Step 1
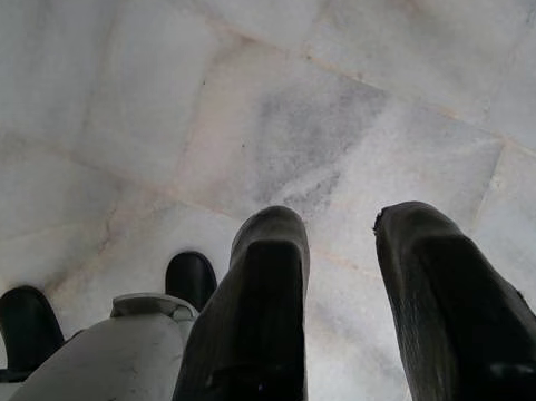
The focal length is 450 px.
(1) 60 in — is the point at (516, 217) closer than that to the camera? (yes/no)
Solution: yes
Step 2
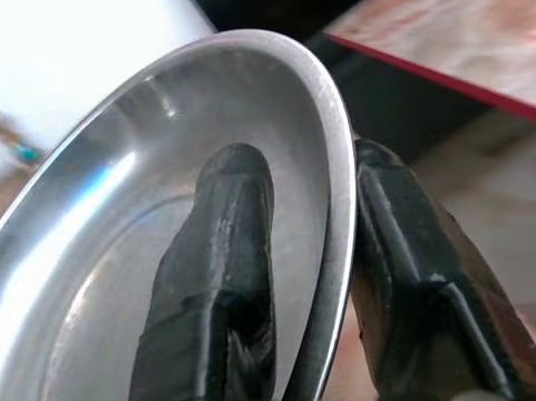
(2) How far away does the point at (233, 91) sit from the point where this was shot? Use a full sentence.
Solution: Along the camera's viewing axis, the point at (233, 91) is 6.3 in out.
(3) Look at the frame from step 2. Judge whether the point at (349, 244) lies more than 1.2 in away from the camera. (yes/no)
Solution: yes
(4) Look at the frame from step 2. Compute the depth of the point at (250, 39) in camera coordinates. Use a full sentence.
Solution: The distance between the lens and the point at (250, 39) is 5.6 in.
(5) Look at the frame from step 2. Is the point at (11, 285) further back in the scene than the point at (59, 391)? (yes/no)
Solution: yes
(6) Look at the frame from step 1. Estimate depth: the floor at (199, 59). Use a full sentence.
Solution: The distance from the camera to the floor at (199, 59) is 24.2 in.
